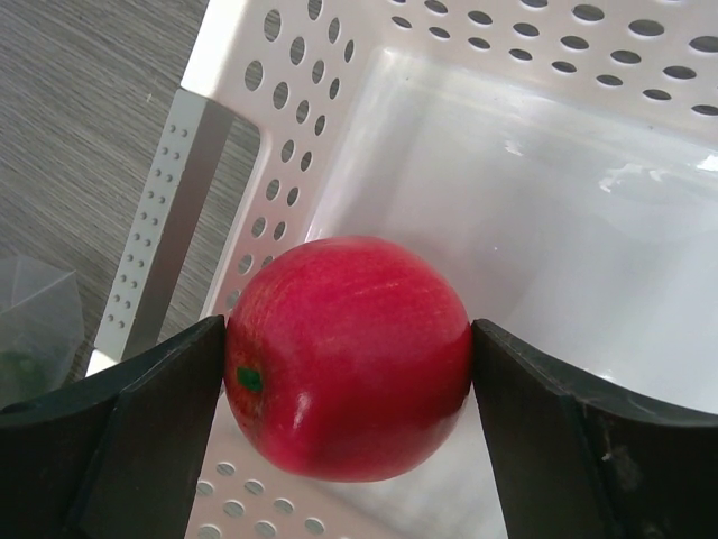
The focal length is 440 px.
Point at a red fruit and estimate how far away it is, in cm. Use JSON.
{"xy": [348, 375], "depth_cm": 11.1}
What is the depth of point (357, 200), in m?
0.187
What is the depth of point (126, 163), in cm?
22.3
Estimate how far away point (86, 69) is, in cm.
22.8
